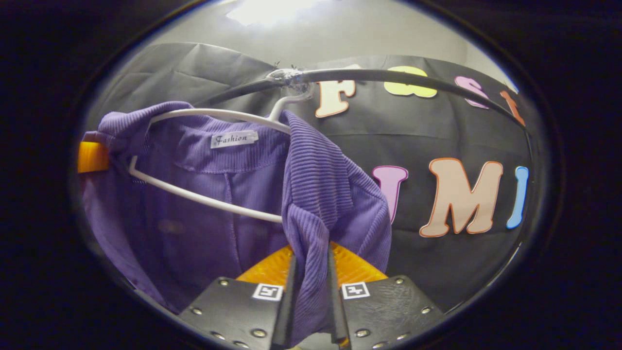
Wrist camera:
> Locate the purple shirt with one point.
column 311, row 189
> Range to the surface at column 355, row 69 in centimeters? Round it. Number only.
13
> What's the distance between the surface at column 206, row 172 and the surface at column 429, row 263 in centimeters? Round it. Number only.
64
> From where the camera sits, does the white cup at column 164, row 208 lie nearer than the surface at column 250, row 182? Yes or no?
no white cup in view
